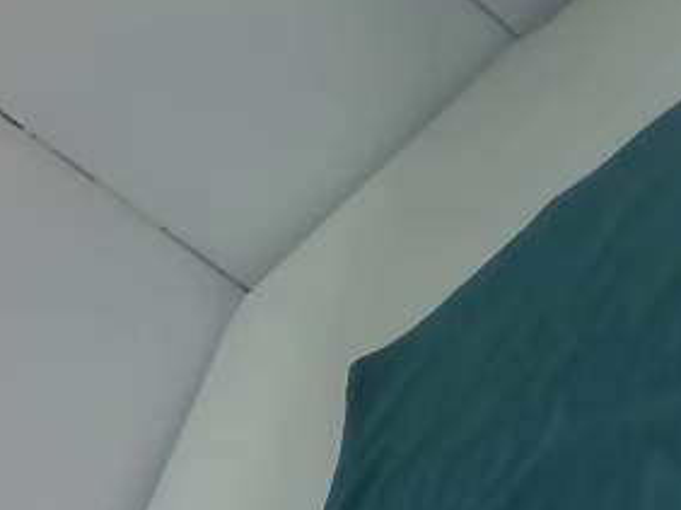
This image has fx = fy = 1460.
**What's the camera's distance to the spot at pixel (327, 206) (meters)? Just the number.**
1.248

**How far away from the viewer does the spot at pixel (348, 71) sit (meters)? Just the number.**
1.139

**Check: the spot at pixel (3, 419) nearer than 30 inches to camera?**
No

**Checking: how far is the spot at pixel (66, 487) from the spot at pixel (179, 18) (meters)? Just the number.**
0.376

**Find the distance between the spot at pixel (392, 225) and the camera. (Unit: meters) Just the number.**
1.064

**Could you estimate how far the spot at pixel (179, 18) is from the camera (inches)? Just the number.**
45.2

